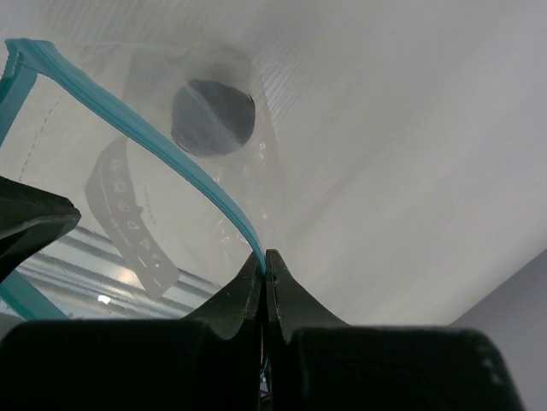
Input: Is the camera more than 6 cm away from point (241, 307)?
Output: yes
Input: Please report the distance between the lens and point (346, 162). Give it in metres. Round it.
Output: 0.34 m
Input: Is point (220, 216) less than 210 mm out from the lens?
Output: no
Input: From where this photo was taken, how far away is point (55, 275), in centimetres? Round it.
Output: 33 cm
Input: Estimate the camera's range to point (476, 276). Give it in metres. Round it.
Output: 0.51 m
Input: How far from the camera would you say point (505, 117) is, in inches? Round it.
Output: 14 in
